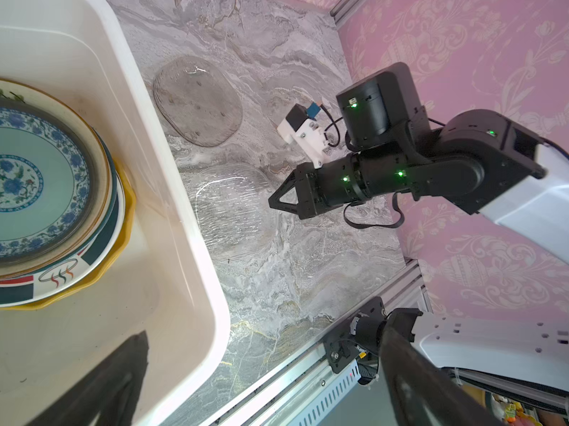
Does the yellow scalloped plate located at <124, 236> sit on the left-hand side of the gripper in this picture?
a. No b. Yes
b

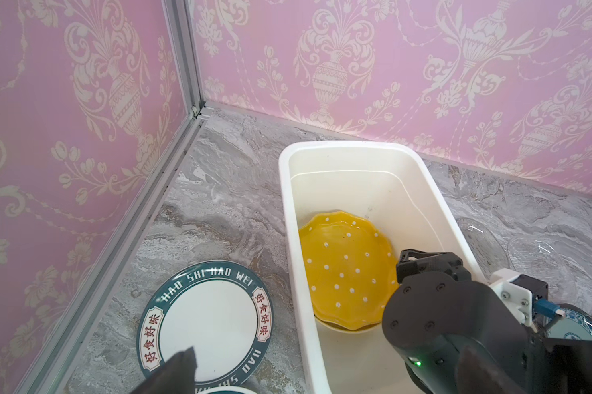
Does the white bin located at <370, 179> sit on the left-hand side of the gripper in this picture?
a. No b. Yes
a

